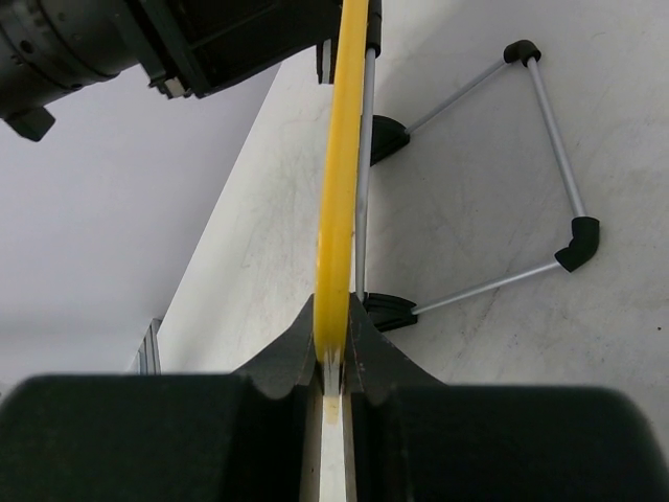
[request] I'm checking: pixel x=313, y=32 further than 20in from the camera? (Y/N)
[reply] N
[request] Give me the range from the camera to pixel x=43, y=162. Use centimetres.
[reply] Roughly 63.7cm.
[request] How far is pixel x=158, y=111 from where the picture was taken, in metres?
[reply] 0.682m or so.
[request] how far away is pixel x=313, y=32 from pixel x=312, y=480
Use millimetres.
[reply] Roughly 202mm in a straight line.
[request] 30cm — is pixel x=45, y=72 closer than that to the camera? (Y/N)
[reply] Y
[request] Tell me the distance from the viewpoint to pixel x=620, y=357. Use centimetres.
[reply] It's 16.4cm away.
